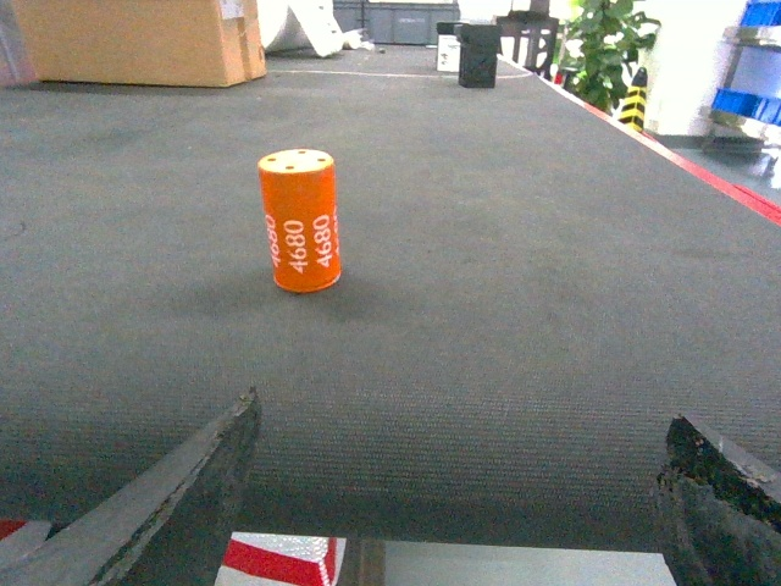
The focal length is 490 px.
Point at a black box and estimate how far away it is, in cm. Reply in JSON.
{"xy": [478, 56], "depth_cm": 115.1}
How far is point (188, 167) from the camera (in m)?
0.559
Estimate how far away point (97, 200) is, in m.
0.460
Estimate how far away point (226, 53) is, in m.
1.077
